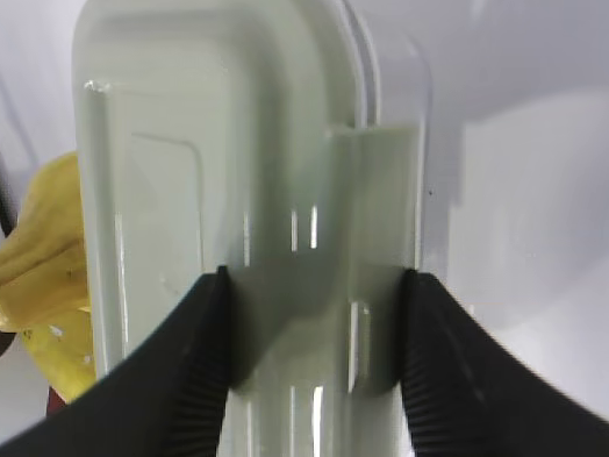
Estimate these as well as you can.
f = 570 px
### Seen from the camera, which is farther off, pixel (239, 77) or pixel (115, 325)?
pixel (115, 325)

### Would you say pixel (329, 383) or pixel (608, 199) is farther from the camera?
pixel (608, 199)

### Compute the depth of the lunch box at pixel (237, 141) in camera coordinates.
around 10.0 centimeters

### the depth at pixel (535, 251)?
around 15.4 centimeters

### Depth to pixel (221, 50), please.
around 9.8 centimeters

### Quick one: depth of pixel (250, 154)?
around 9.8 centimeters

